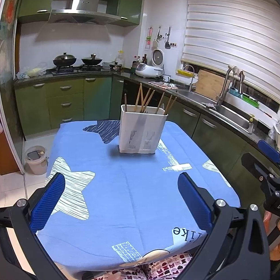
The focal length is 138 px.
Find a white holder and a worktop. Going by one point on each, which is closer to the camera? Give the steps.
White holder: at (140, 132), depth ≈ 43.6 cm
Worktop: at (133, 190), depth ≈ 35.2 cm
Compare the depths: 35.2 < 43.6
Closer: worktop
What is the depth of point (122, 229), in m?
0.256
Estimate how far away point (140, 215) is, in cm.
28.9
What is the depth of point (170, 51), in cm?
147.6
